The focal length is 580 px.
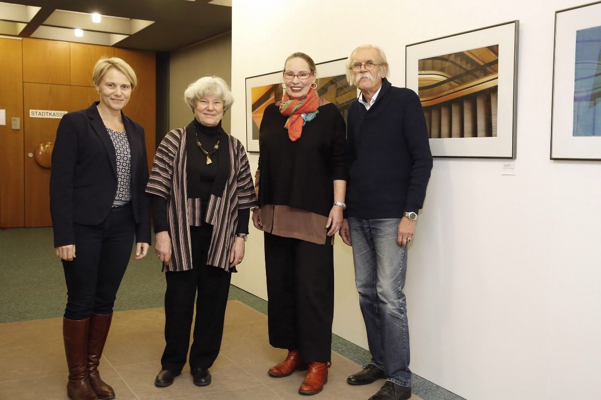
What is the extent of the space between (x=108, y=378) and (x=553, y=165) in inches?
101

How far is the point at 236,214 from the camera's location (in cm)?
312

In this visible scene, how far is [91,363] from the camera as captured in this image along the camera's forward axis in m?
2.95

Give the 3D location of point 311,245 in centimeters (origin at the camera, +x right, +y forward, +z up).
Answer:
(6, 309, -25)

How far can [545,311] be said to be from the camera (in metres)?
2.64

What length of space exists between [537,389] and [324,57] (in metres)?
2.60

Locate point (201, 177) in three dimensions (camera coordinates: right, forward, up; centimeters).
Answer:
(-51, 300, 12)

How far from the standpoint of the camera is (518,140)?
2734 mm

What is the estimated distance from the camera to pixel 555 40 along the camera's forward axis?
8.23 feet

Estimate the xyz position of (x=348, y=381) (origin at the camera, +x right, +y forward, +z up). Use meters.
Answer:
(0.27, 3.25, -1.02)

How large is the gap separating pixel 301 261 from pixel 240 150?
0.69 meters

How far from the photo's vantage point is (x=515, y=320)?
278 cm

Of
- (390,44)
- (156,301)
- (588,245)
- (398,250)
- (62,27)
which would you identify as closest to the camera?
(588,245)

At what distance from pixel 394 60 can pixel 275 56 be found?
165cm

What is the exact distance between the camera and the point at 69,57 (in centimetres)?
952

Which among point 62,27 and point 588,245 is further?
point 62,27

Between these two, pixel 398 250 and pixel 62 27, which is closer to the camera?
pixel 398 250

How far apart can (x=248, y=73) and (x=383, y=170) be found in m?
2.72

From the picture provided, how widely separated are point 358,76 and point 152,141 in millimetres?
7811

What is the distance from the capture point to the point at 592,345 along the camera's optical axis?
8.07 feet

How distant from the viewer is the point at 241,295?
533 cm

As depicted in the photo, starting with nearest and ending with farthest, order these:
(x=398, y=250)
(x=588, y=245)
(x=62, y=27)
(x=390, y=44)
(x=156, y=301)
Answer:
(x=588, y=245)
(x=398, y=250)
(x=390, y=44)
(x=156, y=301)
(x=62, y=27)

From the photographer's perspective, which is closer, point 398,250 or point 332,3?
point 398,250
